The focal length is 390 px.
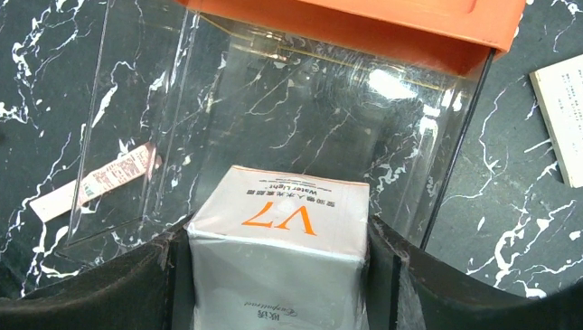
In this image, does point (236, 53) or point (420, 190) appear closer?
point (420, 190)

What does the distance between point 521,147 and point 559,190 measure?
38 millimetres

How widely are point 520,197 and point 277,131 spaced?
178 millimetres

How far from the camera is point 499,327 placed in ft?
0.15

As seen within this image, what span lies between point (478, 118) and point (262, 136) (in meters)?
0.16

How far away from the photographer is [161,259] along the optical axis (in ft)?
0.33

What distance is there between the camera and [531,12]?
0.826ft

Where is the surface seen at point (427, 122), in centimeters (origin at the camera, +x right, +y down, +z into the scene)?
(9.6, -3.0, 27.4)

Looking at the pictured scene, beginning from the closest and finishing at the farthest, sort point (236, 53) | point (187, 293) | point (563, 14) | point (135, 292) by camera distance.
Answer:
point (135, 292)
point (187, 293)
point (563, 14)
point (236, 53)

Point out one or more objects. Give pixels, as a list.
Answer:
- clear plastic container (279,108)

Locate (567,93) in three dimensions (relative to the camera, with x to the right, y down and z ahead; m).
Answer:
(0.171, -0.044, 0.237)

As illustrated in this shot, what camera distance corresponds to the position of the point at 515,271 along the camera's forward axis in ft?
0.87

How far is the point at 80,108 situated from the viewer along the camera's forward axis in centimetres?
34.7

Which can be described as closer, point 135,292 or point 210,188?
point 135,292

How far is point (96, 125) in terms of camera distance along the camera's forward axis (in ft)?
1.12

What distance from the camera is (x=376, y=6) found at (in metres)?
0.14

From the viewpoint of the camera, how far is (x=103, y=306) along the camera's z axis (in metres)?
0.07

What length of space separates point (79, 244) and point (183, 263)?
0.956ft
